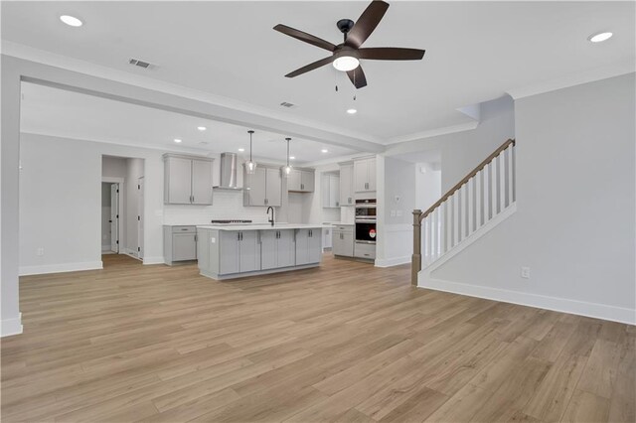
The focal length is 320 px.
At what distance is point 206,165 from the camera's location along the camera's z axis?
7.86 m

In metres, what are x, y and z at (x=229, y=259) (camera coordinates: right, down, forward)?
(-1.54, 0.84, 5.48)

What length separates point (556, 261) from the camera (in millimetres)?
3826

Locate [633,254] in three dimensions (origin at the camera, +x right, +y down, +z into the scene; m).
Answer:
(3.37, 0.46, 3.37)

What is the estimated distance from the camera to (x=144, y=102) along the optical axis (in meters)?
3.78

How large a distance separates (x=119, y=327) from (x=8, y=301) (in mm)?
976

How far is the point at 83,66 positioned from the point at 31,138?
391 cm

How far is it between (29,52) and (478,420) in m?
4.77

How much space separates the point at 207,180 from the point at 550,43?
700 cm

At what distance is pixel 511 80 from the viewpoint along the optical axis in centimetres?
383

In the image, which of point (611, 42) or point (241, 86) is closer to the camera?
point (611, 42)

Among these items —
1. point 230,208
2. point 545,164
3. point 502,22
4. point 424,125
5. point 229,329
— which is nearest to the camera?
point 502,22

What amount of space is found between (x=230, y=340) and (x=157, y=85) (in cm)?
306

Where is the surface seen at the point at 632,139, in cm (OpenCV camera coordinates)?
(339, -78, 341)

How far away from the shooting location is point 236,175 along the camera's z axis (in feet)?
27.1

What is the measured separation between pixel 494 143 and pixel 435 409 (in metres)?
4.69

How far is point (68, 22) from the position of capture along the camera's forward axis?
266 centimetres

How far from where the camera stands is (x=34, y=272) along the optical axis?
592 cm

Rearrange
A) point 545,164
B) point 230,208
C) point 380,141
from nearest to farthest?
point 545,164
point 380,141
point 230,208

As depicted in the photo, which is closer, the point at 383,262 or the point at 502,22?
the point at 502,22

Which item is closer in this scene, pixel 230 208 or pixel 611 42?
pixel 611 42

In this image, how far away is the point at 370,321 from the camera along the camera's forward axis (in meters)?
3.42

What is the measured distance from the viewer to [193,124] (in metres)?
5.61
